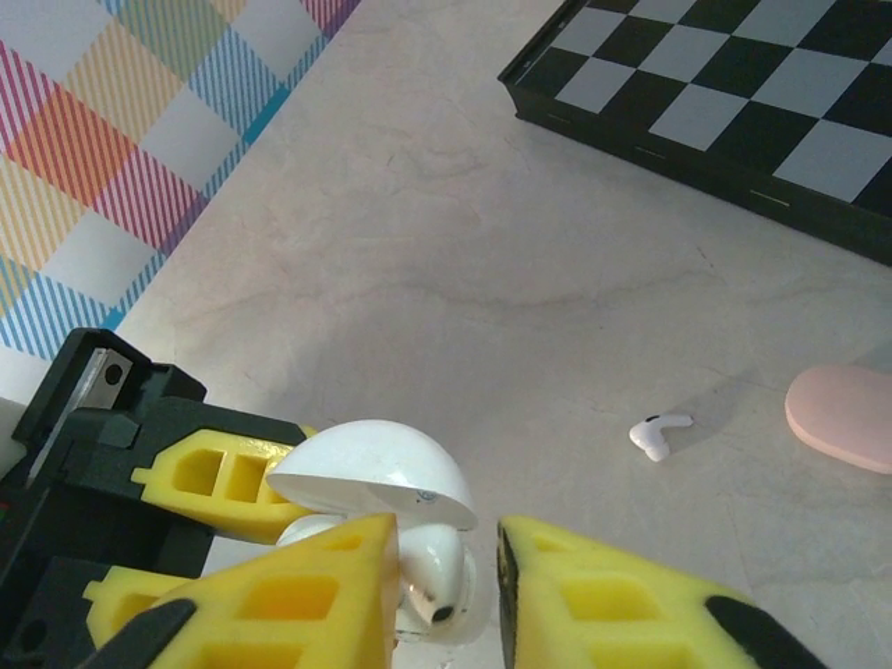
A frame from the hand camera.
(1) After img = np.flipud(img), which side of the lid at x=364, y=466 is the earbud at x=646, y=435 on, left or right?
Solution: right
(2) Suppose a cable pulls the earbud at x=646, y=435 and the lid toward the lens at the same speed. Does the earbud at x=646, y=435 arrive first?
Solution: no
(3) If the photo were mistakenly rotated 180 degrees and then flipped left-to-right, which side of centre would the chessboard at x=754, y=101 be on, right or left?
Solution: right
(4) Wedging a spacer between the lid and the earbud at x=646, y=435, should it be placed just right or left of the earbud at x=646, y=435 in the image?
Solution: left
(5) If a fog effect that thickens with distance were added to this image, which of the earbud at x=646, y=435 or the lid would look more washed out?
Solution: the earbud
